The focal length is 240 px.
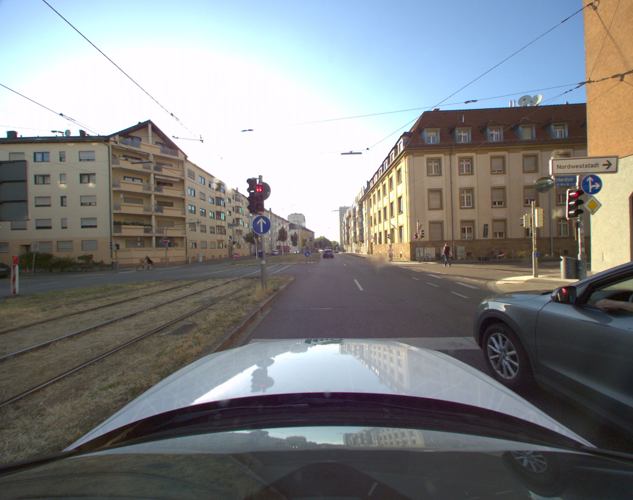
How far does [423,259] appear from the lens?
24509 millimetres

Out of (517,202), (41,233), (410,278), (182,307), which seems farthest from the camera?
(41,233)

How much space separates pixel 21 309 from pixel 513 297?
10976mm

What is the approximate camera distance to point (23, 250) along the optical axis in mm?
29811

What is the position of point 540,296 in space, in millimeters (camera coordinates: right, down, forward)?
(1905, 409, 2054)

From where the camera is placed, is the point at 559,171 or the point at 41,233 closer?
the point at 559,171

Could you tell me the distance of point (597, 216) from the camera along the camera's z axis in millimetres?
8260

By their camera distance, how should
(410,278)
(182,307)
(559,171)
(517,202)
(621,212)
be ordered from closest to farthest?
(182,307) < (559,171) < (621,212) < (410,278) < (517,202)

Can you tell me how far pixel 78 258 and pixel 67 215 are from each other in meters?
7.28

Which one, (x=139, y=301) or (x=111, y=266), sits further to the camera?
(x=111, y=266)

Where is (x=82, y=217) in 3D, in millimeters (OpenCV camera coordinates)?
(-29811, -3780, 29632)

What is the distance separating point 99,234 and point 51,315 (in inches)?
1259

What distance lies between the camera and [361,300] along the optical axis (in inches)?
272

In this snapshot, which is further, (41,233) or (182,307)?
(41,233)

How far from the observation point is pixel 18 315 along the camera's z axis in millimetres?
5770

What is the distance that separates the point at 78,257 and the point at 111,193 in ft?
27.1

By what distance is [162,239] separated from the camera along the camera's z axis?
2792cm

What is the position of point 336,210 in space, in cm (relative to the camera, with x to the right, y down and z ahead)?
(284, -677, 4260)

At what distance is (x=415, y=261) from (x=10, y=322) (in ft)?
81.5

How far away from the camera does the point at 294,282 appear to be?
10569 millimetres

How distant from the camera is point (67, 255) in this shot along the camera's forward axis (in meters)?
29.6

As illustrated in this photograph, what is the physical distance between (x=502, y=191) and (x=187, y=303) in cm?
3021

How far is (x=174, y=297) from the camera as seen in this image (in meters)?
7.63
